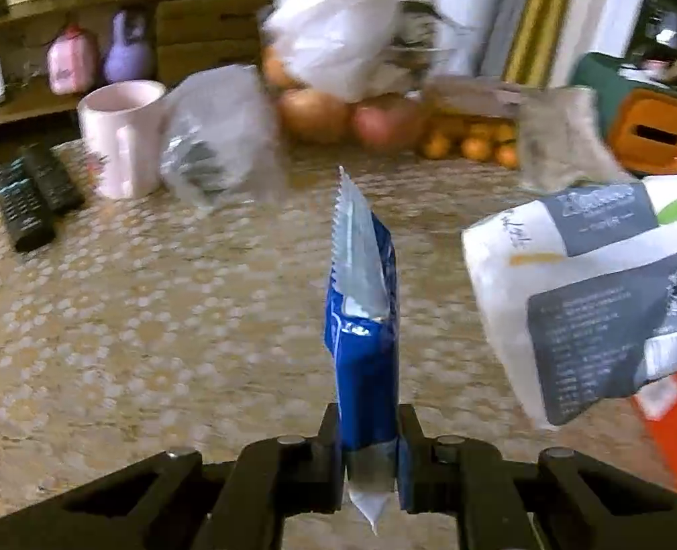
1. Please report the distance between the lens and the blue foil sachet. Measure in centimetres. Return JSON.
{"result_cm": 10.1}
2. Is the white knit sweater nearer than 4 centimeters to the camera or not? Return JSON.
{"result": null}
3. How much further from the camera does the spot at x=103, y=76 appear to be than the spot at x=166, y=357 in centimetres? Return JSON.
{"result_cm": 110.7}
